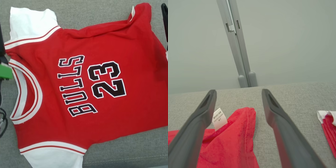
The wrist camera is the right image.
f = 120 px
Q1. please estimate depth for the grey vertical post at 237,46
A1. 53 centimeters

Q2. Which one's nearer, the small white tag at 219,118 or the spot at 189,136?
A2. the spot at 189,136

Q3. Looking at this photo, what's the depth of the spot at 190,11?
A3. 44 centimeters

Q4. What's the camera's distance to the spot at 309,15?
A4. 46 centimeters

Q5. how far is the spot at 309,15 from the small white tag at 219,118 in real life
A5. 50 centimeters

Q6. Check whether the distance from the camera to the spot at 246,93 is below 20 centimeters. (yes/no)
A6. no

